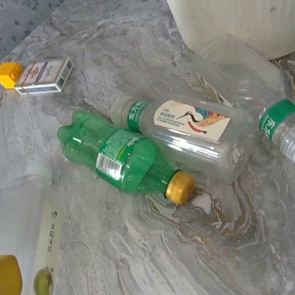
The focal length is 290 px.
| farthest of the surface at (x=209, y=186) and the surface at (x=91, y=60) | the surface at (x=91, y=60) |
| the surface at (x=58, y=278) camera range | 30.3 centimeters |
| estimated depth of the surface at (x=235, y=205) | 27.8 centimeters |
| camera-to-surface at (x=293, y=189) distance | 26.5 centimeters |
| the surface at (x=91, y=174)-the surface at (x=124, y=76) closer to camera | the surface at (x=91, y=174) |
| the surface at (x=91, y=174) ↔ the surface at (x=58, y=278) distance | 12.2 centimeters |
